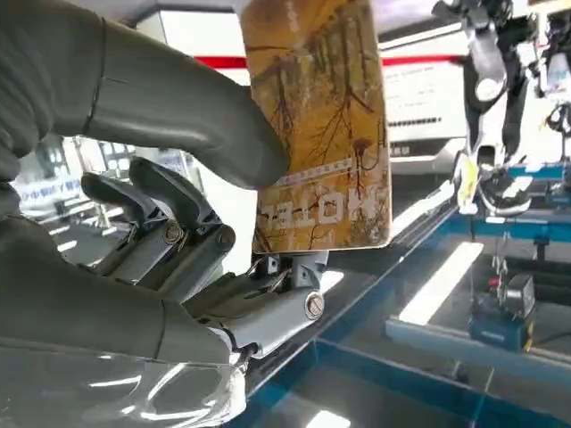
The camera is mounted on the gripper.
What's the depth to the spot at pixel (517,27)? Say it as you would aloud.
one hundred sixty centimetres
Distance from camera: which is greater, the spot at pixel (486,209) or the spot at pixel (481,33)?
the spot at pixel (486,209)
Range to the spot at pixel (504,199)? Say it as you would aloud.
one hundred ninety-four centimetres
